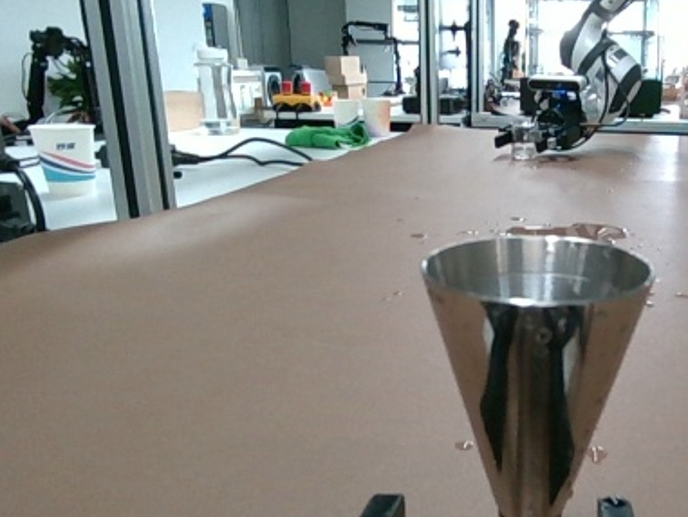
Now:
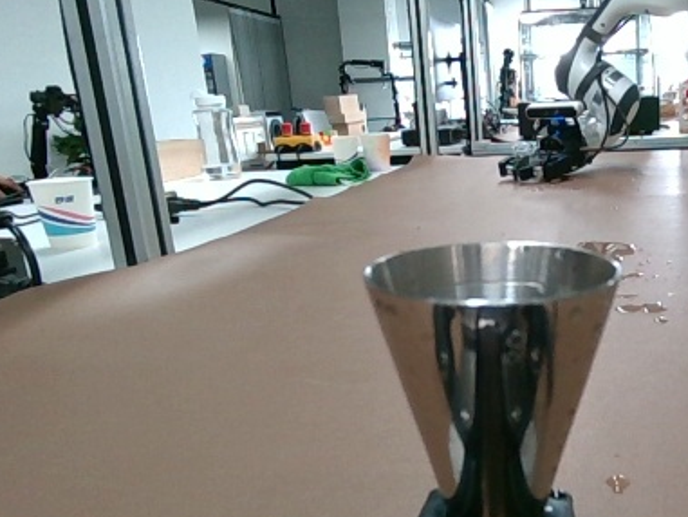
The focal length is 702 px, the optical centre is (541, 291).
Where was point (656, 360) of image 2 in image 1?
[640, 342]
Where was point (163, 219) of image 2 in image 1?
[166, 173]
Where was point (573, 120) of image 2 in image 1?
[575, 94]
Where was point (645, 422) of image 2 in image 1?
[626, 399]
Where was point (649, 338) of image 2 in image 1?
hidden
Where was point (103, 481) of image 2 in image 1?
[114, 423]
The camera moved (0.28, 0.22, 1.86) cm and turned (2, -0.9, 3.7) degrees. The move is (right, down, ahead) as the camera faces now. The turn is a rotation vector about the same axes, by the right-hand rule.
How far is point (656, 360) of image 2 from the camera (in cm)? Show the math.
Same point in image 1: (640, 342)
Lens distortion: small
Without the rotation = (640, 342) rotated by (-2, 0.9, -3.7) degrees = (655, 360)
Parallax in x = 655 - 656 = -1 px, too small to triangulate
Depth ≈ 39.8 cm
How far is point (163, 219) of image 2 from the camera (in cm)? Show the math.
Same point in image 1: (166, 173)
Lens distortion: small
Without the rotation = (166, 173) rotated by (-2, 0.9, -3.7) degrees = (176, 223)
Parallax in x = 176 - 163 = 13 px
Pixels from centre = 176 - 541 = -365 px
Depth = (focal length · move right - pixels from centre · move ahead) / parallax = (702 · 0.28 - (-365) · 1.86) / 13 = (196.56 - (-678.9)) / 13 = 875.46 / 13 = 67.3 cm
